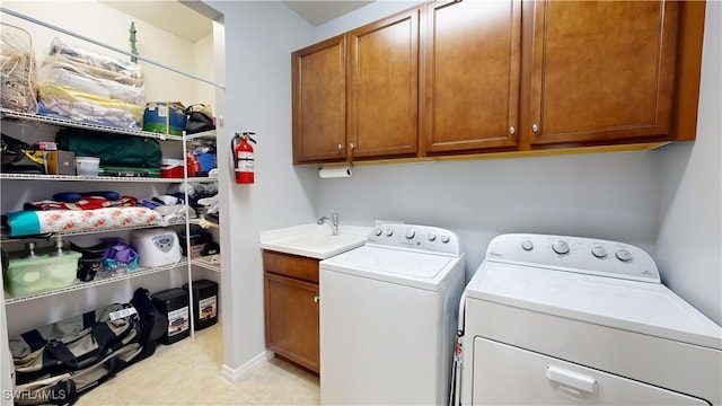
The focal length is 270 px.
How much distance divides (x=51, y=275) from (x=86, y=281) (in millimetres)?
173

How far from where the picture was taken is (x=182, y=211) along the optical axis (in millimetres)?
2236

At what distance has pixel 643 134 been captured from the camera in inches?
41.8

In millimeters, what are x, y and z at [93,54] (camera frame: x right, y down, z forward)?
(-1789, -990, 1793)

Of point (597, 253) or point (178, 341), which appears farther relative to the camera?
point (178, 341)

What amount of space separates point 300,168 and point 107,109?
4.28 feet

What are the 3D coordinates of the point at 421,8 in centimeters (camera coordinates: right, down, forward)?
(34, -109, 151)

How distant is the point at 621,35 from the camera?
108 centimetres

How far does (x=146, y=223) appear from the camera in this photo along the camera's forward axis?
1.94 meters

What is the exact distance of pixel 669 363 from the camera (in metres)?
0.78

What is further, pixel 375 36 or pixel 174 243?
pixel 174 243

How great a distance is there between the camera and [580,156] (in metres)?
1.42

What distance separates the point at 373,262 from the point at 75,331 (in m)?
2.09

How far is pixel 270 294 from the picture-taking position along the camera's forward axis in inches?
72.7

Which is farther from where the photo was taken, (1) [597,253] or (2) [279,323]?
(2) [279,323]

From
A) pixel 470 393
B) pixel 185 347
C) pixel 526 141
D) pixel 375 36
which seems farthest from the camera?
pixel 185 347

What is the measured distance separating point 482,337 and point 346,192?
4.74ft

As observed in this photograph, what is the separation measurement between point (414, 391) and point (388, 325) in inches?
11.7

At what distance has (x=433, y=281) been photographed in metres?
1.15

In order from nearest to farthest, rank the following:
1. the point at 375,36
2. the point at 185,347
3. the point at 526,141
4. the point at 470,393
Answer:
1. the point at 470,393
2. the point at 526,141
3. the point at 375,36
4. the point at 185,347

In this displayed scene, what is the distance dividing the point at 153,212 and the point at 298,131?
1.22 m

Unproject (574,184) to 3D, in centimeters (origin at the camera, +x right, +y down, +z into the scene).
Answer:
(114, -10, 144)

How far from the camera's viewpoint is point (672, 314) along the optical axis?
2.87 ft
